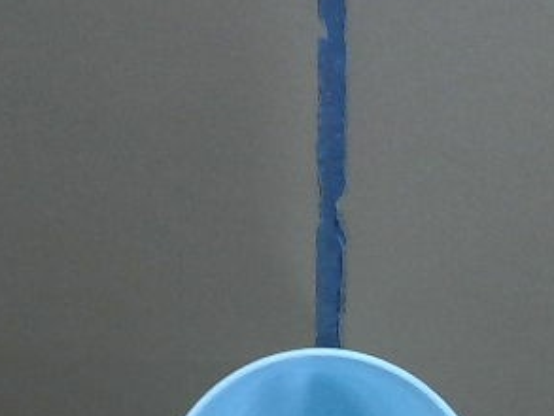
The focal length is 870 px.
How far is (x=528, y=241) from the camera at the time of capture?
29.0cm

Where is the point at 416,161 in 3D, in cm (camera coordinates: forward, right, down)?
(29.2, 4.6, -1.5)

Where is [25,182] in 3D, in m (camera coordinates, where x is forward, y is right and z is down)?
(0.287, -0.084, -0.008)

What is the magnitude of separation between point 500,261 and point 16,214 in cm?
16.0

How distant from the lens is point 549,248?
0.290 meters

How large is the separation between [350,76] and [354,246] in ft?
0.187

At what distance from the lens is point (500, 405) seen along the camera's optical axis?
28.5cm

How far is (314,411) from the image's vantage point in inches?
10.54

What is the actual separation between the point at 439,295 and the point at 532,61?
0.277 feet

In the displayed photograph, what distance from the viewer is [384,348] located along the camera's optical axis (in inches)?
11.25

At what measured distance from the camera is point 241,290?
0.937ft

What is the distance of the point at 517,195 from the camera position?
0.957 ft

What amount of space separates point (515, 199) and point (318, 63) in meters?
0.079

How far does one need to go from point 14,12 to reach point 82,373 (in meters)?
0.123

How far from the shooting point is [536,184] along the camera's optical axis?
0.959ft

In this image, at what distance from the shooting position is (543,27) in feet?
0.976

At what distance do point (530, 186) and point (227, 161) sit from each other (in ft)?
0.328

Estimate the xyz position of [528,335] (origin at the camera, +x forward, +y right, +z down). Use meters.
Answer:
(0.287, 0.081, 0.041)
